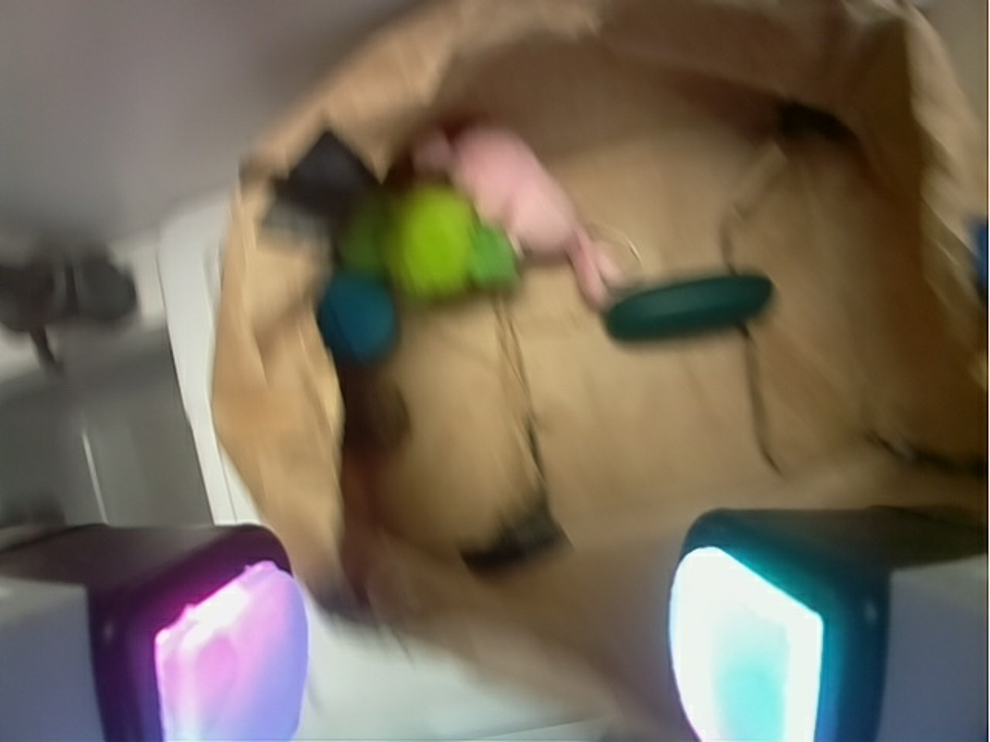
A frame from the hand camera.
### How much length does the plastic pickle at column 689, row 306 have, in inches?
roughly 2.7 inches

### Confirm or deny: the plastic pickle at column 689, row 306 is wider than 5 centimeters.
no

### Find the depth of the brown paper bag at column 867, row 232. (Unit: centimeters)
roughly 21.5 centimeters

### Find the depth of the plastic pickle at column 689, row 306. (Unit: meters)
roughly 0.208 meters

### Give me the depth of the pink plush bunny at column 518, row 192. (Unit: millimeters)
roughly 200 millimeters

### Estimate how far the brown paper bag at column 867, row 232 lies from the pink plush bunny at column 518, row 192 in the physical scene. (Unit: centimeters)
roughly 15.9 centimeters

